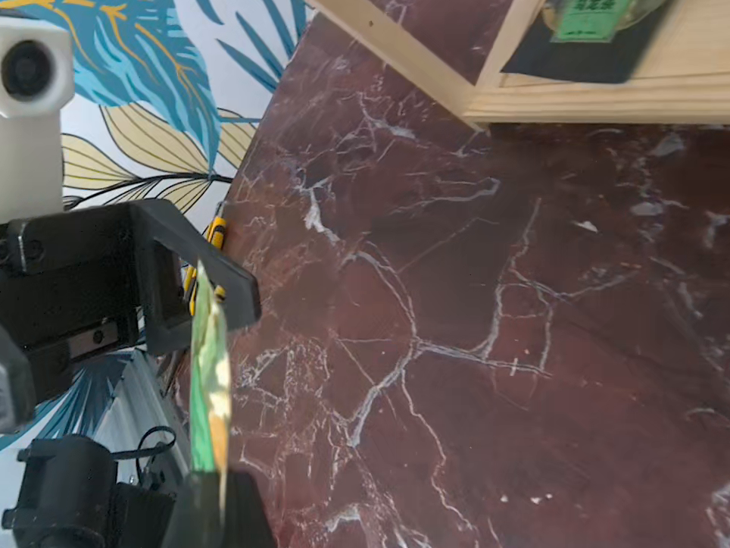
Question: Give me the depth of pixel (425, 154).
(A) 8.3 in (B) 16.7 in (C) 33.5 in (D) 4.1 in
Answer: B

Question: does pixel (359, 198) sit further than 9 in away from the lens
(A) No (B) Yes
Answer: B

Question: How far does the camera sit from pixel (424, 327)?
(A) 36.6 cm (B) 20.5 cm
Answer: A

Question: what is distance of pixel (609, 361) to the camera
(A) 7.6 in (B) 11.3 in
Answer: B

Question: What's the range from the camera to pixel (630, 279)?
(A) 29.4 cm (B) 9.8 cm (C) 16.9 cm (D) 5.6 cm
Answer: A

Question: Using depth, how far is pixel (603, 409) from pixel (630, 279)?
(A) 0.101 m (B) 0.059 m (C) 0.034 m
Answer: B

